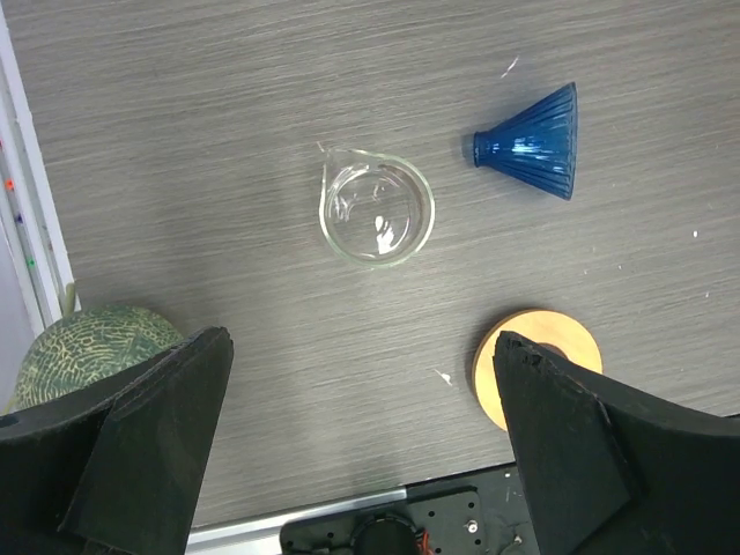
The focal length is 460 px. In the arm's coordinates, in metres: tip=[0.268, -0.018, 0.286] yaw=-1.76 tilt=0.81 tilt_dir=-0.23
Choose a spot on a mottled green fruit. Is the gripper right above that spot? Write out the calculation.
Mottled green fruit: at (94, 343)
Spot straight below the gripper: (352, 278)
Gap right in the image ≈ -0.182 m
Gap up in the image ≈ -0.038 m
Image right, in the arm's axes = (cos(yaw), sin(yaw)) = (cos(-1.76), sin(-1.76)) = (-0.188, -0.982)
Image up, in the arm's axes = (-sin(yaw), cos(yaw)) = (0.982, -0.188)
Move = gap right · image right + gap up · image up = -0.182 · (-0.188, -0.982) + (-0.038) · (0.982, -0.188) = (-0.003, 0.186) m
Target = tip + move = (0.268, -0.018) + (-0.003, 0.186) = (0.265, 0.168) m
Distance to move = √((-0.003)² + 0.186²) = 0.186 m
Lined up (within 0.02 m)? 0.186 ≥ 0.02, so no
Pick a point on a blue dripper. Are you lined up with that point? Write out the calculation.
Blue dripper: at (530, 147)
Spot straight below the gripper: (352, 278)
Gap right in the image ≈ 0.145 m
Gap up in the image ≈ 0.111 m
Image right, in the arm's axes = (cos(yaw), sin(yaw)) = (cos(-1.76), sin(-1.76)) = (-0.188, -0.982)
Image up, in the arm's axes = (-sin(yaw), cos(yaw)) = (0.982, -0.188)
Move = gap right · image right + gap up · image up = 0.145 · (-0.188, -0.982) + 0.111 · (0.982, -0.188) = (0.082, -0.163) m
Target = tip + move = (0.268, -0.018) + (0.082, -0.163) = (0.350, -0.181) m
Distance to move = √(0.082² + (-0.163)²) = 0.182 m
Lined up (within 0.02 m)? 0.182 ≥ 0.02, so no
